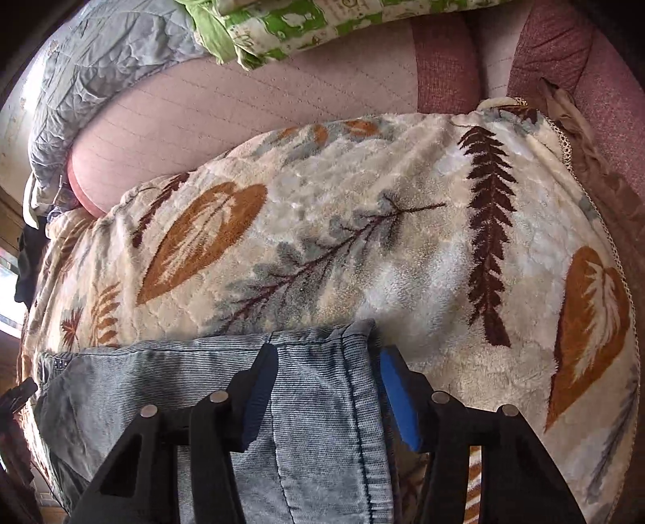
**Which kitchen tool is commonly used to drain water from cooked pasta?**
A colander

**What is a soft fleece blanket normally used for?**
It is used to keep a person warm while resting or sleeping.

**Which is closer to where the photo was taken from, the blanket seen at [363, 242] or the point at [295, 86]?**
the blanket seen at [363, 242]

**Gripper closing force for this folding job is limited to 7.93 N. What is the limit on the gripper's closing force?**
7.93 N

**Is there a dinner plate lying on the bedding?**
No, there isn't.

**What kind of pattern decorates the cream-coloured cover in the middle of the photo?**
Leaves and leafy sprigs

